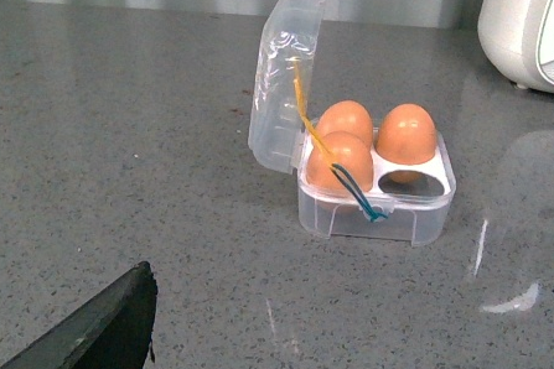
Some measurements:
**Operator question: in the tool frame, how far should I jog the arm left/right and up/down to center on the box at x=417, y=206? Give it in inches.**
Right by 2.1 inches; down by 3.7 inches.

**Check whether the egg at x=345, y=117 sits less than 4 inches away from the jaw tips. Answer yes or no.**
No.

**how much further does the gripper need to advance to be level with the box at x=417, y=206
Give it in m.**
0.172 meters.

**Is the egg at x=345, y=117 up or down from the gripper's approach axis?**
Down.

